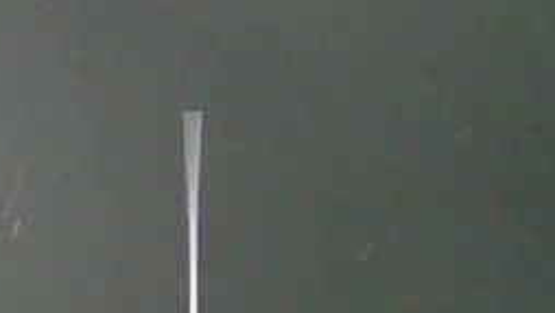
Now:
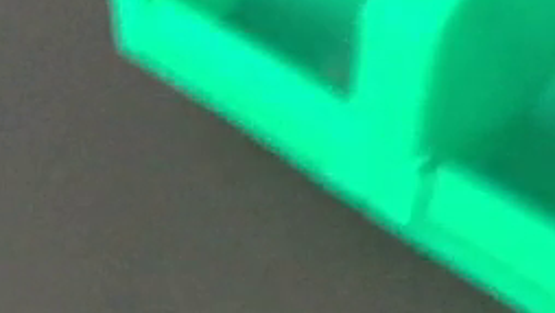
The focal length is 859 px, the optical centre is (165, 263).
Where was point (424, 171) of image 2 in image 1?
out of view
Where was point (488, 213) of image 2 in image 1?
out of view
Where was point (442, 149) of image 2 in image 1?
out of view
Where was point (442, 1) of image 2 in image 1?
out of view
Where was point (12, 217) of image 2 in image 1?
[396, 187]
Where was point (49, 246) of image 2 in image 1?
[445, 221]
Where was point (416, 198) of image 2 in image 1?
out of view
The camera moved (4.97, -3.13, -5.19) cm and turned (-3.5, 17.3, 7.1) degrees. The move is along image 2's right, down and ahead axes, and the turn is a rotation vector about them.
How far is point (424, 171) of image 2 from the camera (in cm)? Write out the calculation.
In image 1: out of view, so can't triangulate
Depth ≈ 22.8 cm
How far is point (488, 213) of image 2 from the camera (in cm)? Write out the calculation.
In image 1: out of view, so can't triangulate
Depth ≈ 22.1 cm
